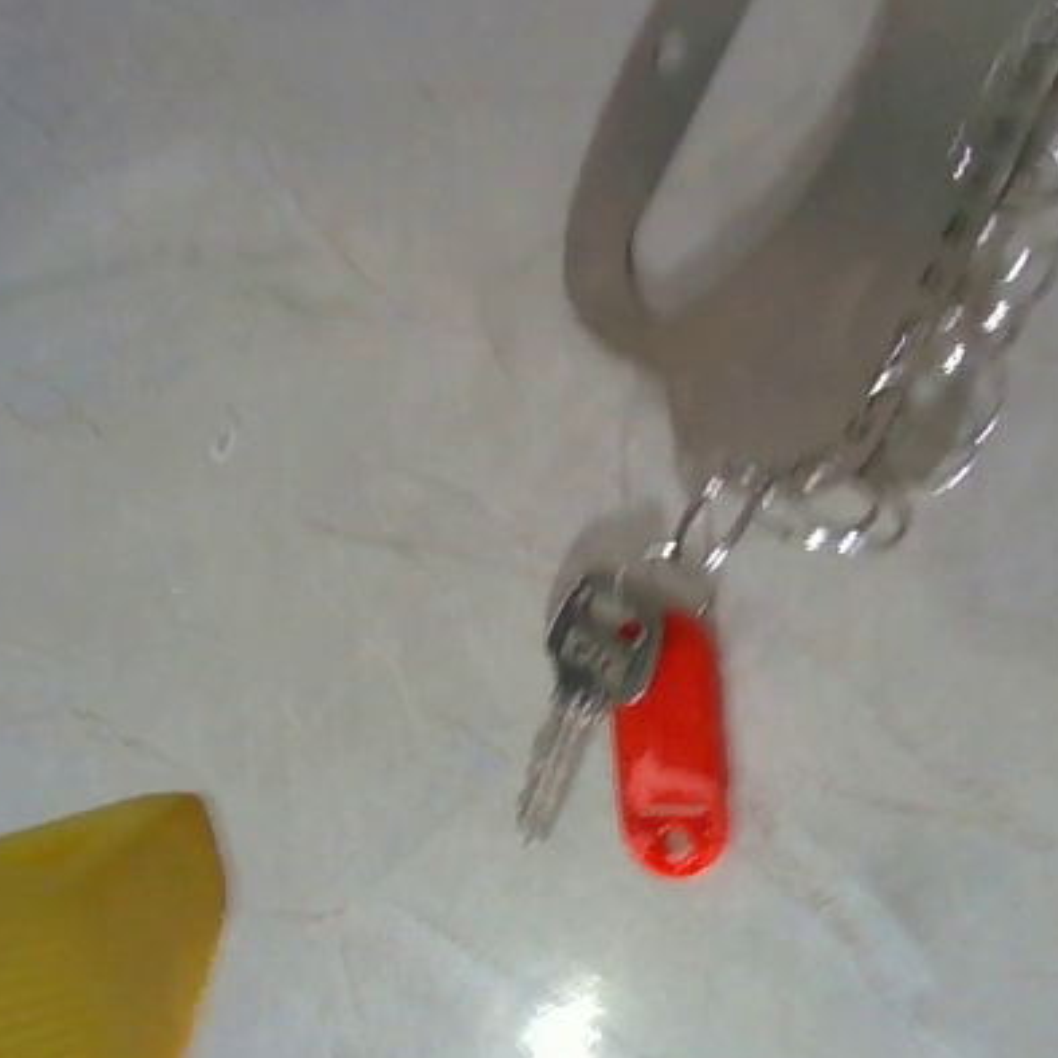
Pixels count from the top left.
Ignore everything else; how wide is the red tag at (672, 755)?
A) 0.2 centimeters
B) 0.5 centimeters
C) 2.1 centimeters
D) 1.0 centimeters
C
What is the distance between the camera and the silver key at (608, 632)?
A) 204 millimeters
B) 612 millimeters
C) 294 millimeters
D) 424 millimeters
A
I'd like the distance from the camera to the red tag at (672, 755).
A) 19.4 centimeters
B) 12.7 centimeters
A
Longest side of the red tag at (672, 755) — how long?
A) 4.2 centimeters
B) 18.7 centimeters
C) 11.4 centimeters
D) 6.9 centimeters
A
